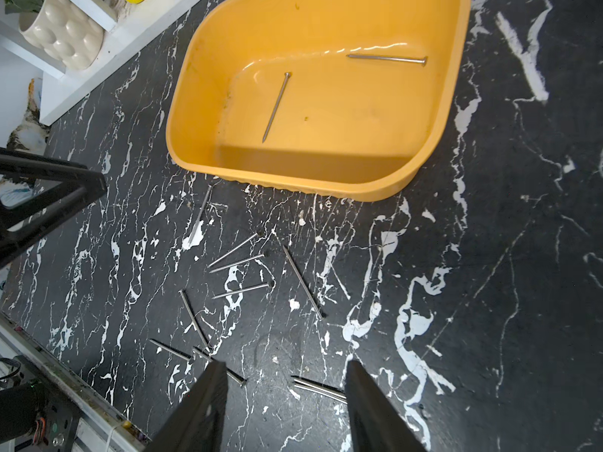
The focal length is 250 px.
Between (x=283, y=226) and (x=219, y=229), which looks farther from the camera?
(x=219, y=229)

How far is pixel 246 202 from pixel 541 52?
0.27 metres

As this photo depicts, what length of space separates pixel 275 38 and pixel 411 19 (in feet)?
0.43

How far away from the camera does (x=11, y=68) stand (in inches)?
19.71

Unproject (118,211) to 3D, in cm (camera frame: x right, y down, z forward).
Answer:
(-27.8, -2.1, 36.7)

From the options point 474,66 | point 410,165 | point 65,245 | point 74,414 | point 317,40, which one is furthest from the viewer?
point 65,245

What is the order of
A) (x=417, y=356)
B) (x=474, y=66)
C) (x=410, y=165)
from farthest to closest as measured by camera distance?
(x=474, y=66), (x=417, y=356), (x=410, y=165)

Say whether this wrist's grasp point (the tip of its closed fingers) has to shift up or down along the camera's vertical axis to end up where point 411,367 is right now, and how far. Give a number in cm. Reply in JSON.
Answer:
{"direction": "down", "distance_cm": 4.9}

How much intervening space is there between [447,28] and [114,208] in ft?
1.46

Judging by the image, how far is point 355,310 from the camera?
0.22 meters

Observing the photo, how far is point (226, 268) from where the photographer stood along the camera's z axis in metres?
0.28

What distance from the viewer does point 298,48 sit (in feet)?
0.89

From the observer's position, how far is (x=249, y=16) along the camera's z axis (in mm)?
249

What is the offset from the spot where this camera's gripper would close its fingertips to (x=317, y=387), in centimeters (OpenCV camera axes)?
(1.9, 7.9, 12.5)

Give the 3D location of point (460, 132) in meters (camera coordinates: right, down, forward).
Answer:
(0.128, -0.070, 0.214)

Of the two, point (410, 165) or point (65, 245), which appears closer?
point (410, 165)

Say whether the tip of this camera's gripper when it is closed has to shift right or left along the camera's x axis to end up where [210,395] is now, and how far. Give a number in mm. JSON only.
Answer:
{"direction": "left", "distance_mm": 20}

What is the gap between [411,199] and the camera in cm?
21.9

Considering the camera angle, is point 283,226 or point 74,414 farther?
point 74,414

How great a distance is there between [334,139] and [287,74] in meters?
0.10

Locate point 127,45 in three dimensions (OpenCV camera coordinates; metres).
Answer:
(-0.288, -0.279, 0.402)

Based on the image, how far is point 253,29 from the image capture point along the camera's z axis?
26.0cm

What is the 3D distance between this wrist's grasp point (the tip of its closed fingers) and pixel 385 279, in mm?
143

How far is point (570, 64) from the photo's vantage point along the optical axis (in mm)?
196

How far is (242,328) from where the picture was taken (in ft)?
0.84

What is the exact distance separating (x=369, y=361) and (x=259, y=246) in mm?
142

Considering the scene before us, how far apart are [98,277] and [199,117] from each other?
276mm
